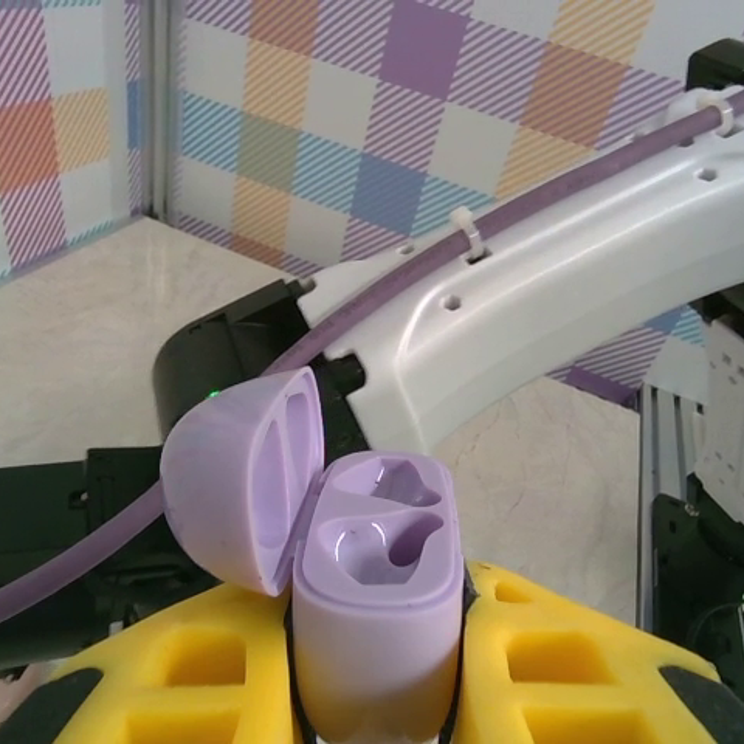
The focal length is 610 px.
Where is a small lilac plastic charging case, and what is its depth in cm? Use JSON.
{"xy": [363, 533], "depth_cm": 7.5}
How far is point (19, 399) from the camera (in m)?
0.536
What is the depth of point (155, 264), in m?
0.760
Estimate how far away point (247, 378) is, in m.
0.190
